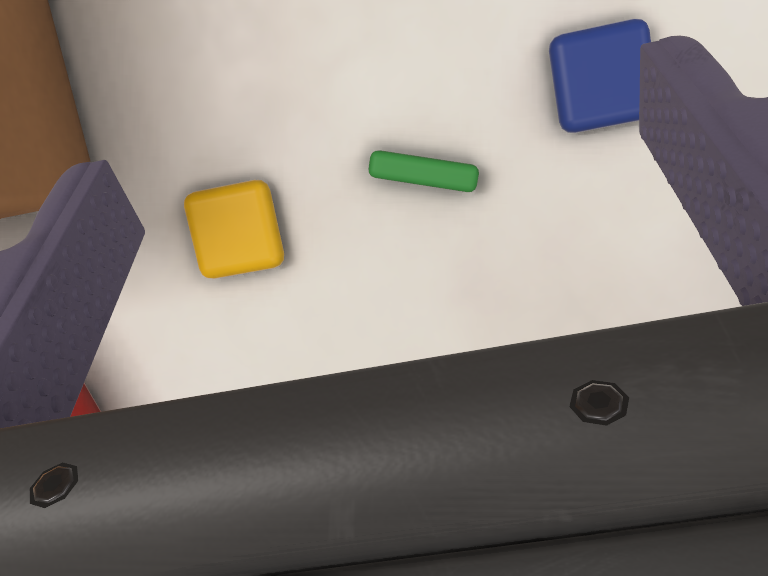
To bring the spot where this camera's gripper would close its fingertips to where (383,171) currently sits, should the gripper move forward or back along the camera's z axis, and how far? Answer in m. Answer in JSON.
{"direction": "forward", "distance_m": 0.208}

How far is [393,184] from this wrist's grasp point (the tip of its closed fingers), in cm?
22.5

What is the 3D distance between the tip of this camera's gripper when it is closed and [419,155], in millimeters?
224

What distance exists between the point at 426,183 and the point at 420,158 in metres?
0.013

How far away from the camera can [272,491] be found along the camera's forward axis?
6.0 cm

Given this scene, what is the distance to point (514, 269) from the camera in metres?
0.376

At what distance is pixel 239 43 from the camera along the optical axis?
367 millimetres

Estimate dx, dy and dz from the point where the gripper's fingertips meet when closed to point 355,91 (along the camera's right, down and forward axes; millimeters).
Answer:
(-12, -72, 216)

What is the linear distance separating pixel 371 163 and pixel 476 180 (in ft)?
0.176

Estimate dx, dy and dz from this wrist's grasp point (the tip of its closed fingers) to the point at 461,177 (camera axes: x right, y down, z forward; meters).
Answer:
(0.042, -0.025, 0.205)

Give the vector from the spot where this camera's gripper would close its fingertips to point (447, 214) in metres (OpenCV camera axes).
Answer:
(0.036, -0.009, 0.224)

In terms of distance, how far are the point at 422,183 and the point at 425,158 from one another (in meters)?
0.013

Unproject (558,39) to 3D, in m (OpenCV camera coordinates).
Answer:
(0.084, -0.120, 0.340)

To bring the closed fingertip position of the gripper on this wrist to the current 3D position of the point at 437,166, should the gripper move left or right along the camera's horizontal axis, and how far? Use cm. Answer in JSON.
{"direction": "right", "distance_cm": 3.0}

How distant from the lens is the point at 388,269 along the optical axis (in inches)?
15.07

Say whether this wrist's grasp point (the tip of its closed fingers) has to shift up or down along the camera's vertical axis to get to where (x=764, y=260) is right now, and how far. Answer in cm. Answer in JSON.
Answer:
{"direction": "down", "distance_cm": 2.7}

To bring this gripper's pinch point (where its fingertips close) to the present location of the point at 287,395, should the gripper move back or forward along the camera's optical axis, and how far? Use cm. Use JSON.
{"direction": "back", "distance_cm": 8.1}

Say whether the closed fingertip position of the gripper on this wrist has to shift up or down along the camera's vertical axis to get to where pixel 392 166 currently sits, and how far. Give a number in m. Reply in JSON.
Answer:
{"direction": "up", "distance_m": 0.031}

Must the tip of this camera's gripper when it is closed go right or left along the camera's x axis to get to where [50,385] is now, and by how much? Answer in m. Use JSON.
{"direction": "left", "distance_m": 0.052}

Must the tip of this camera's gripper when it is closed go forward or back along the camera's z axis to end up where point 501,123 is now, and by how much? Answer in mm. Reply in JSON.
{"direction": "forward", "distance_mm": 212}
